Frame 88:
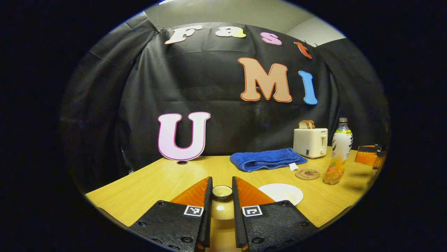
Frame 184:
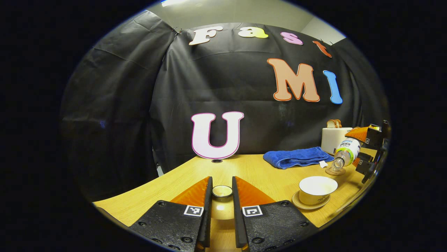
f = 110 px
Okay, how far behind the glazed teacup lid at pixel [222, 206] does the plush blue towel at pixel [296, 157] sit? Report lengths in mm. 300 mm
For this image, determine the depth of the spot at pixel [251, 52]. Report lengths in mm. 560 mm
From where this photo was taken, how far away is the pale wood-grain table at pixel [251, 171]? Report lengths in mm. 382 mm
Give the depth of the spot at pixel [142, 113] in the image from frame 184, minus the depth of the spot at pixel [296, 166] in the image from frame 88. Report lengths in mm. 255 mm
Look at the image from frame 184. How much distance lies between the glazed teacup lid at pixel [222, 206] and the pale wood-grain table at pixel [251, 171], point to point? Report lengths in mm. 302 mm
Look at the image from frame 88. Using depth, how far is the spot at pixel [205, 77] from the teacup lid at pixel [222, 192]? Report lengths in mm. 636 mm
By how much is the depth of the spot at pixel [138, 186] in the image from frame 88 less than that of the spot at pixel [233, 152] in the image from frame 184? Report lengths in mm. 389 mm
